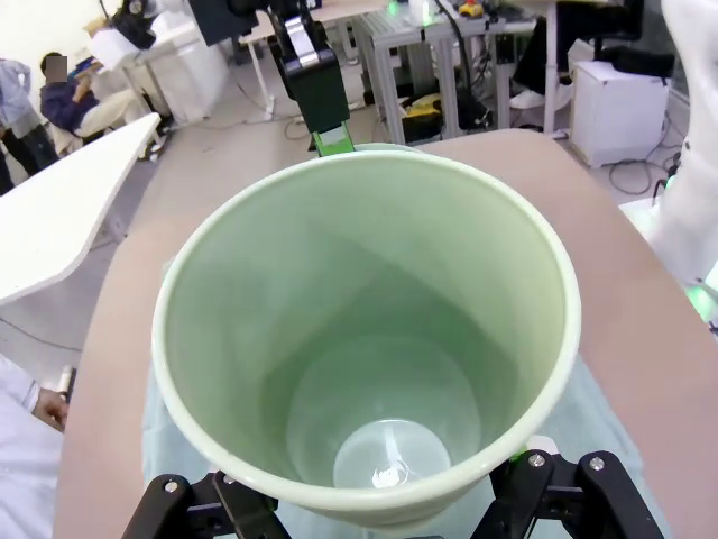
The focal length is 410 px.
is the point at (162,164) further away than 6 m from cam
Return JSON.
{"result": false}

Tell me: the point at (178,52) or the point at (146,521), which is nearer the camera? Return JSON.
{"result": "point at (146,521)"}

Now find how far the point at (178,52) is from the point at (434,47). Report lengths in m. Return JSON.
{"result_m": 2.42}

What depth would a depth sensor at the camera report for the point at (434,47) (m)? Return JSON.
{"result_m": 1.58}

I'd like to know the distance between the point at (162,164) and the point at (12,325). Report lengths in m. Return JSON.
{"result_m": 1.61}

